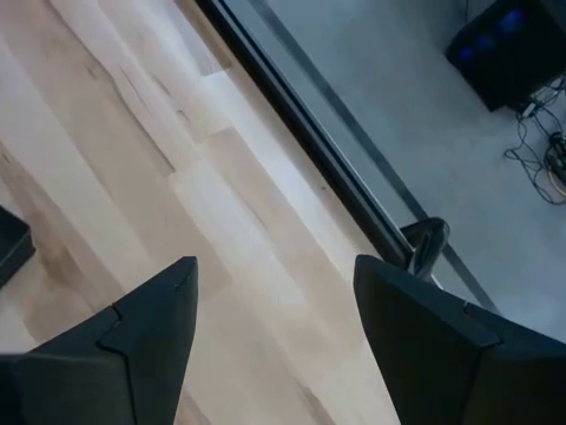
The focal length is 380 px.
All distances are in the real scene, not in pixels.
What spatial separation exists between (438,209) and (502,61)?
3.324ft

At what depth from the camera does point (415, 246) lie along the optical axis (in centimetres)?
38.2

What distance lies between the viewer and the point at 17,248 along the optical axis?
21.0cm

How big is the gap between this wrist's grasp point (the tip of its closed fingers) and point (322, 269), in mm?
237

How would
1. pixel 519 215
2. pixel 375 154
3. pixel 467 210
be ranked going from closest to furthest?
pixel 375 154, pixel 467 210, pixel 519 215

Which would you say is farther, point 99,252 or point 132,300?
point 99,252

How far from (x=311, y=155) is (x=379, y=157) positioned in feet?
4.727

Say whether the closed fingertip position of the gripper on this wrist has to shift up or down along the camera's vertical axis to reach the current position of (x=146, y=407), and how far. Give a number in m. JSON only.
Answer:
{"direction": "down", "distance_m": 0.016}

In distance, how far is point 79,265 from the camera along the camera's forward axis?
0.808 ft

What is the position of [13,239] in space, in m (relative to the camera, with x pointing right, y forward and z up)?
(-0.172, 0.230, -0.017)

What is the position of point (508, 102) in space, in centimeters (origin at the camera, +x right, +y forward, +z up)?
(127.4, 228.1, 62.6)

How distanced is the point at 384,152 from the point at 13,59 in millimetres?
1657

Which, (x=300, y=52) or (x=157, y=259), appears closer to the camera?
(x=157, y=259)

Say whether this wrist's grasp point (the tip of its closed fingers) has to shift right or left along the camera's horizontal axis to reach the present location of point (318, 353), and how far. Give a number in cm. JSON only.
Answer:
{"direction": "right", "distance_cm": 2.8}

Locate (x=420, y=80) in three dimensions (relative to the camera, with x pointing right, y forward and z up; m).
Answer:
(0.726, 2.108, 0.702)

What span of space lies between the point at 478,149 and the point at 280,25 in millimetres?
1224

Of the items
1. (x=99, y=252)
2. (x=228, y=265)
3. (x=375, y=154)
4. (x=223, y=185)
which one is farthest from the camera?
(x=375, y=154)

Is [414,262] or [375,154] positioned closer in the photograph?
[414,262]

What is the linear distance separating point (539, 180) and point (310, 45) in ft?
5.013

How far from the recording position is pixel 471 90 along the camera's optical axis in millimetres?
2305

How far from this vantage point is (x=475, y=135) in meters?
2.159

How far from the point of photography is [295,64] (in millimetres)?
1721

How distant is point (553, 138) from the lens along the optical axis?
96.75 inches

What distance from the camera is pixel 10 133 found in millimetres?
253

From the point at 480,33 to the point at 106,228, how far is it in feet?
8.055

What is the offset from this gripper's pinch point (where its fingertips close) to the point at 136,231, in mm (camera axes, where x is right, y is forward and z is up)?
(-108, 163, 4)

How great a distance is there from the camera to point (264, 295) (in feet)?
1.003
